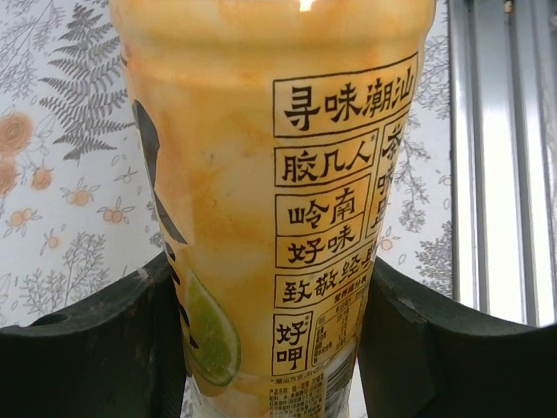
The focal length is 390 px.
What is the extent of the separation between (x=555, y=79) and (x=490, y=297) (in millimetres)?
168

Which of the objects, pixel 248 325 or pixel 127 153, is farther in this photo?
pixel 127 153

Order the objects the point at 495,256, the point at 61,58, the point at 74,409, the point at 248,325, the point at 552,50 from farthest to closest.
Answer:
the point at 61,58 → the point at 552,50 → the point at 495,256 → the point at 248,325 → the point at 74,409

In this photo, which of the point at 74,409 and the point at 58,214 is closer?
the point at 74,409

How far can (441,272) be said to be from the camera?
27.3 centimetres

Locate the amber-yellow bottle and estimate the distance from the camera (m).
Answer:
[272,167], 0.063 m

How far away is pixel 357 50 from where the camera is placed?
0.185 ft

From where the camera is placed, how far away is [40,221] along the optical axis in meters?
0.321

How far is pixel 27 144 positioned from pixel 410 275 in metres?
0.336

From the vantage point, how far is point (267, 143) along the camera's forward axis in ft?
0.200

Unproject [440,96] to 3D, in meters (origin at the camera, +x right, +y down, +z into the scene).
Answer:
(0.123, -0.086, 0.297)

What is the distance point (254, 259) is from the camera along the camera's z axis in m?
0.074

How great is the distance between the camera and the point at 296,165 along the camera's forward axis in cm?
6.4

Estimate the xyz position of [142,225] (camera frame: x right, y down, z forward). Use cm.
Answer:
(-10.8, 1.3, 30.8)

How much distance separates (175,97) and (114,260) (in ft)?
0.909

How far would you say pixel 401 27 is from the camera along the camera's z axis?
2.29 inches

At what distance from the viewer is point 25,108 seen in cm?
34.5

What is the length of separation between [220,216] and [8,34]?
1.392 ft
